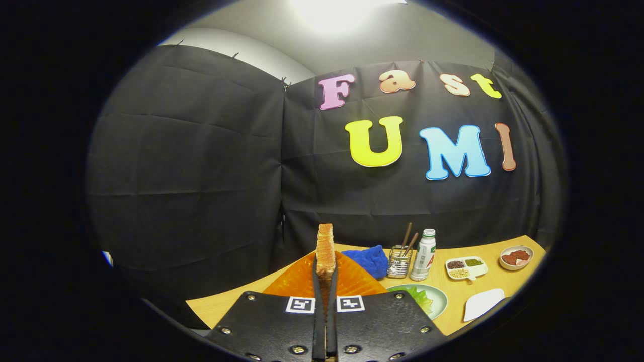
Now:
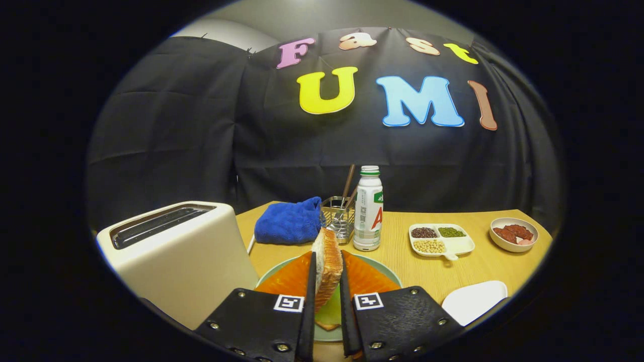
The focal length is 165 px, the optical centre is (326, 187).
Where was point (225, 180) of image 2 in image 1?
[274, 220]
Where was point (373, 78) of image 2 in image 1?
[416, 128]
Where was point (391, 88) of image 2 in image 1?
[432, 141]
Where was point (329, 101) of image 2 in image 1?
[379, 154]
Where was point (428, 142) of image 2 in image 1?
[461, 191]
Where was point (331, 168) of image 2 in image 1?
[381, 216]
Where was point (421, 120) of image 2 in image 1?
[457, 174]
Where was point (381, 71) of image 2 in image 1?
[422, 120]
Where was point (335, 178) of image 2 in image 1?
[385, 225]
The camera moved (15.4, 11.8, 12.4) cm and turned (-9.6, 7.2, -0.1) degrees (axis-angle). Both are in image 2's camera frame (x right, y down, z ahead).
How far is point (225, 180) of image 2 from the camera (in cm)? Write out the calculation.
Match in image 1: (274, 220)
Lens distortion: too large to triangulate
Estimated depth: about 87.3 cm
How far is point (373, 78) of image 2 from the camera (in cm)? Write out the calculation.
Match in image 1: (416, 128)
Lens distortion: too large to triangulate
Estimated depth: about 55.3 cm
